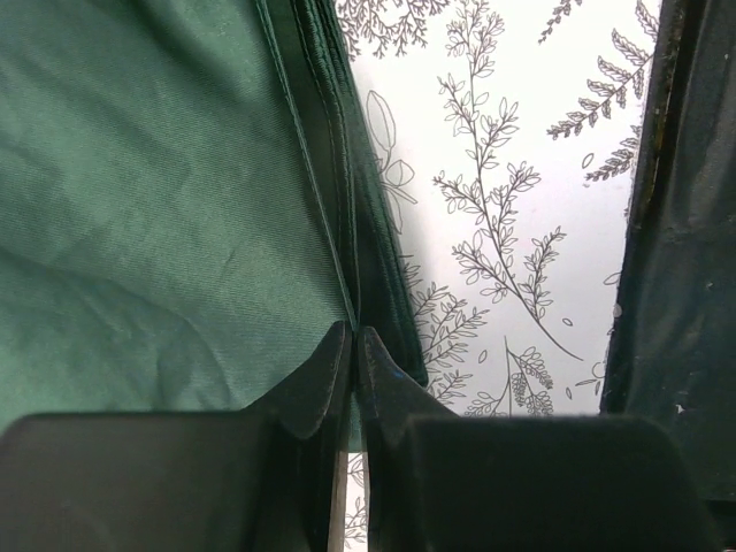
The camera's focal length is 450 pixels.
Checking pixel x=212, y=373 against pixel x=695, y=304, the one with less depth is pixel x=695, y=304.
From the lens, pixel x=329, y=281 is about 16.7 cm away.
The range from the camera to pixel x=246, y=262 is 17.1 cm.
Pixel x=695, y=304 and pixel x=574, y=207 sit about 5.6 cm from each other.
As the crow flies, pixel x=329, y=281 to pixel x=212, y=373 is 7.0 cm.
